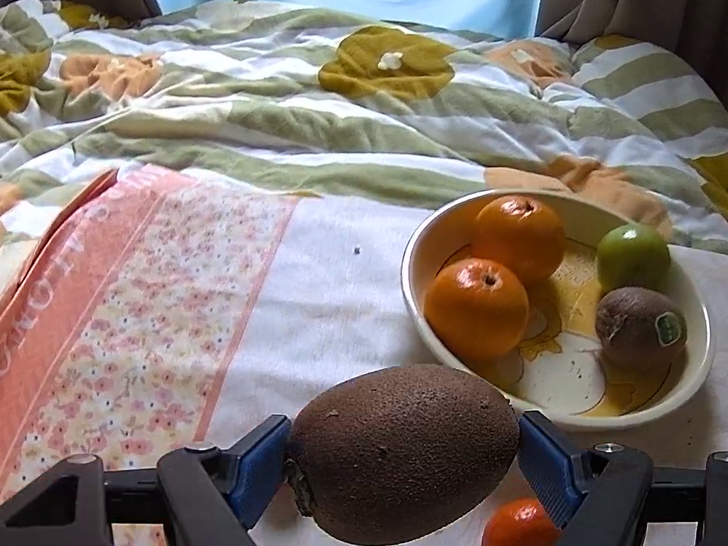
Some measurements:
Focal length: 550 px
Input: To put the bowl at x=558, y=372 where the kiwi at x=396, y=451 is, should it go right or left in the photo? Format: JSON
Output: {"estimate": "left"}
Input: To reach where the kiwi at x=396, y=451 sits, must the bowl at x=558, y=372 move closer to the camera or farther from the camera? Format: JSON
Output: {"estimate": "closer"}
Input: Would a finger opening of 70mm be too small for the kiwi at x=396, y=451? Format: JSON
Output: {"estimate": false}
